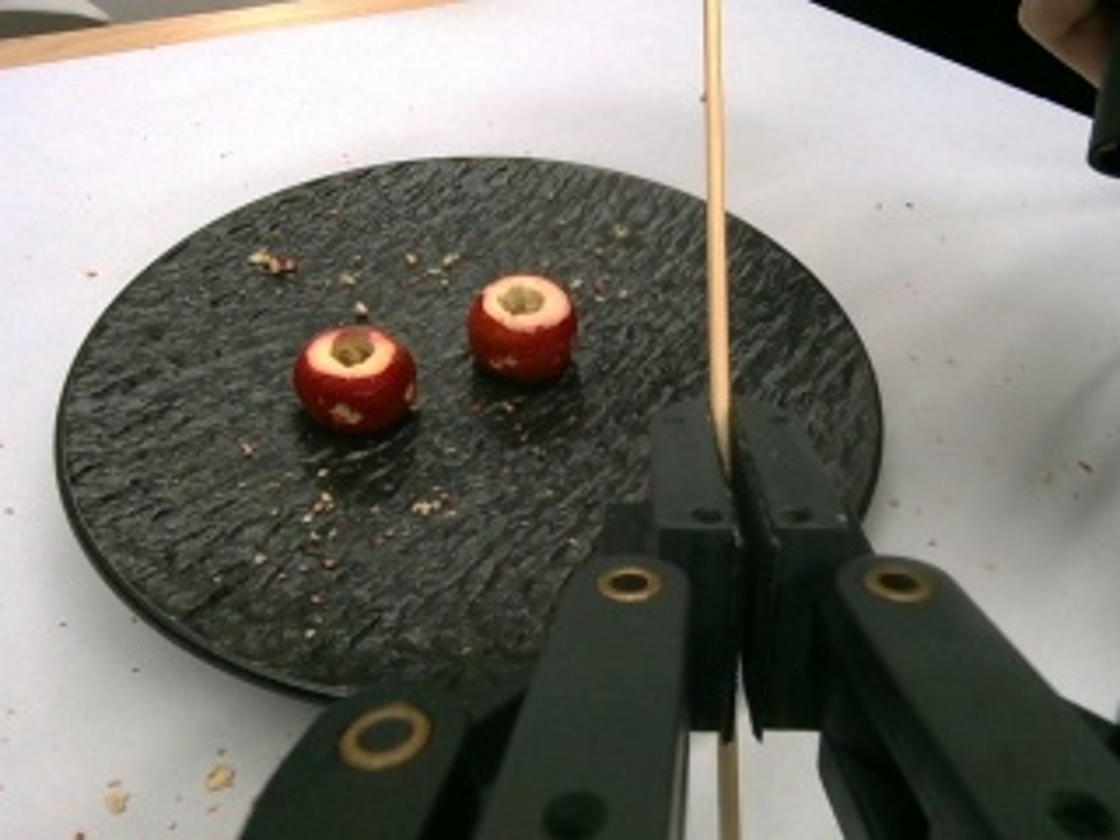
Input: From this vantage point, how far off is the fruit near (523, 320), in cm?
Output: Approximately 20.7 cm.
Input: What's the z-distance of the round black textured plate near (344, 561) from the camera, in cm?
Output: Approximately 16.5 cm.
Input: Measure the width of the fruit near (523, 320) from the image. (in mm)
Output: Approximately 30 mm.
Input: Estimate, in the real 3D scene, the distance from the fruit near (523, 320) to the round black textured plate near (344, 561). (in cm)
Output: Approximately 7.8 cm.
